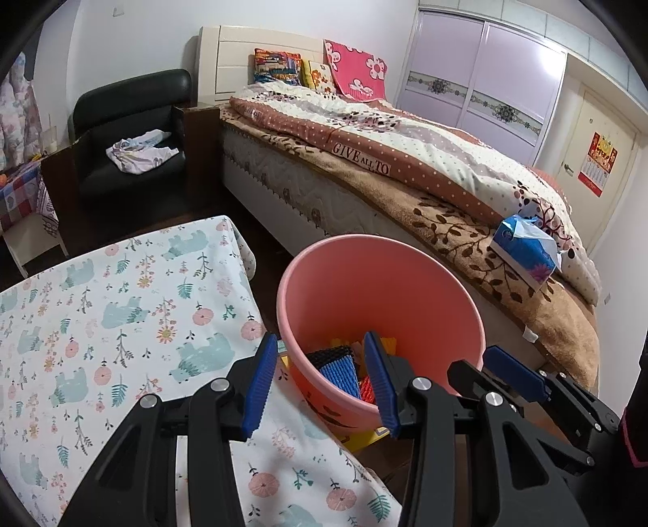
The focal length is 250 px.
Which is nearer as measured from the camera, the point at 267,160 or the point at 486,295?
the point at 486,295

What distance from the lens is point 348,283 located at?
1.070ft

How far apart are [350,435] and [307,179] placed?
2.074ft

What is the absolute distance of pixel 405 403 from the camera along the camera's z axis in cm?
7.2

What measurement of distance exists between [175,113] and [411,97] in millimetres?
2560

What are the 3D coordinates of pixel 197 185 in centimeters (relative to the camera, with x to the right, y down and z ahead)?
(-60.9, -44.0, 105.6)

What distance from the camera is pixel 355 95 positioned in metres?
1.602

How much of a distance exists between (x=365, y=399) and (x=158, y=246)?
13.27 inches

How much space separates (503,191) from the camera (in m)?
0.394

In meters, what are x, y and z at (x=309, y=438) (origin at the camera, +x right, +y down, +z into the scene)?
(-0.010, 0.123, 0.160)

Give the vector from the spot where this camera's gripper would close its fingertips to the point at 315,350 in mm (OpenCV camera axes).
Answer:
(-10, 82, 245)

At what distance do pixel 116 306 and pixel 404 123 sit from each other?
78.4 centimetres

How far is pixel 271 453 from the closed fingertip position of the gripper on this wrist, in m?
0.107

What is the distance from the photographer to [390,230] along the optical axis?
523 millimetres

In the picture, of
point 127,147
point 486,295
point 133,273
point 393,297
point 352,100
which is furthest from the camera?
point 352,100

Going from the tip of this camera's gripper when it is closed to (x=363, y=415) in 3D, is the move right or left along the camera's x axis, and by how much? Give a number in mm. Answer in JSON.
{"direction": "right", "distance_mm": 31}

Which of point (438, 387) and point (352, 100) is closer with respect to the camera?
point (438, 387)

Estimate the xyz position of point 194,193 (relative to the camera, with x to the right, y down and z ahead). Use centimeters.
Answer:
(-62.9, -40.5, 106.6)

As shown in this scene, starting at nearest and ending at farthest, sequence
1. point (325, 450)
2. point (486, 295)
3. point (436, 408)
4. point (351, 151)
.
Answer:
point (436, 408), point (325, 450), point (486, 295), point (351, 151)

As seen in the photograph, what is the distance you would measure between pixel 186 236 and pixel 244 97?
1.133 meters

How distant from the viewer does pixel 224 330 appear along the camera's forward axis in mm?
221

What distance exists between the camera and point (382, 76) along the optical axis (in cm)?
184.7

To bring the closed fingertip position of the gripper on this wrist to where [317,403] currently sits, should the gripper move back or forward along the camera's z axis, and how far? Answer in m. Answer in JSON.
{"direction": "forward", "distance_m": 0.077}

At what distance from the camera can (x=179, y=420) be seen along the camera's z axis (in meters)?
0.061

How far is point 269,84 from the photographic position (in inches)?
43.76

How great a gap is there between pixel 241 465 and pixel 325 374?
7.63 inches

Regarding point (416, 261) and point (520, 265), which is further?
point (520, 265)
